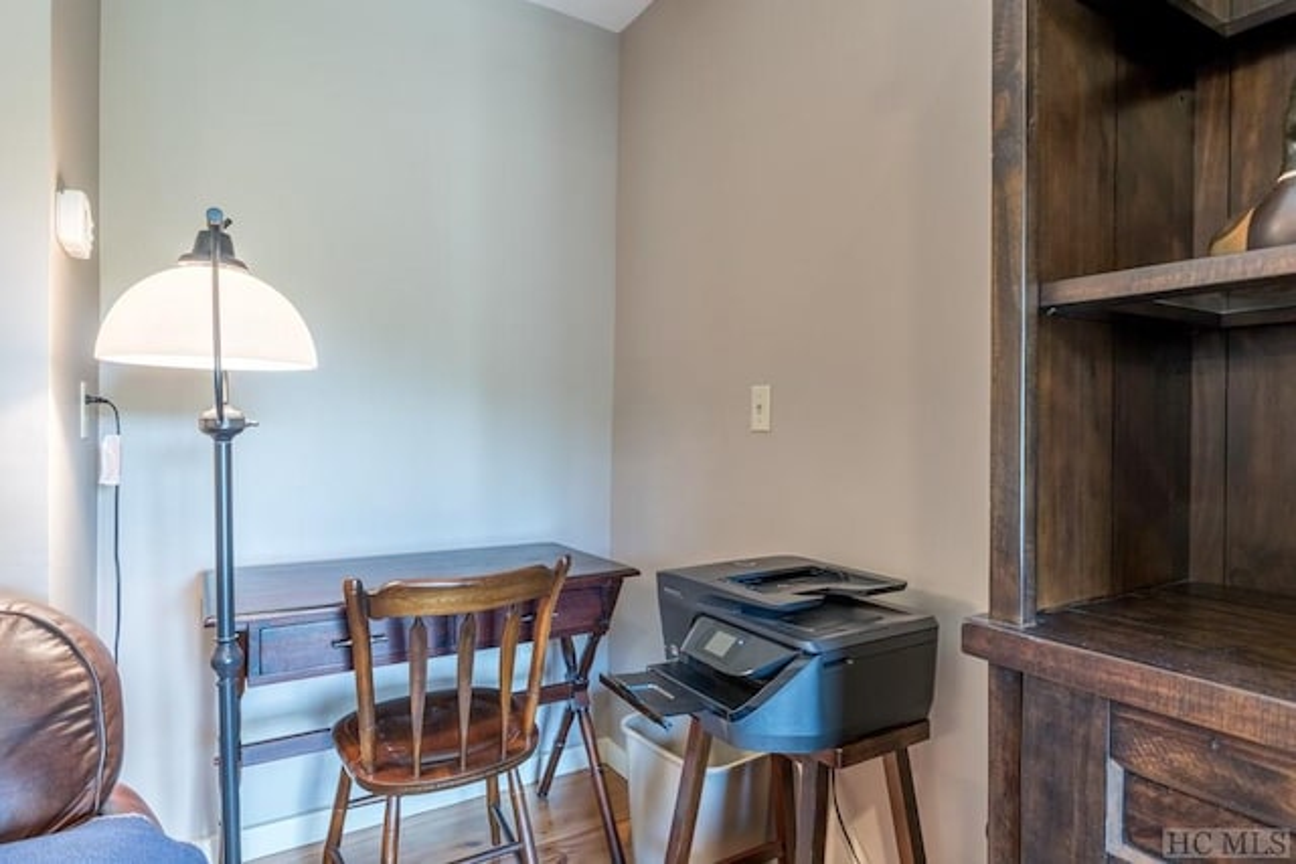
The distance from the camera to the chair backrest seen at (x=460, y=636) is 156 cm.
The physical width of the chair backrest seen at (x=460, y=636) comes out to 39 cm.
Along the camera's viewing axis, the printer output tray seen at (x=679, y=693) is 131 cm out.
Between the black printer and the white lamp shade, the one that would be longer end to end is the black printer.
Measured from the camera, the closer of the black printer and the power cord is the black printer.
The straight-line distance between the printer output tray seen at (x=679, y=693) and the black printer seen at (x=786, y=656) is 19 cm.
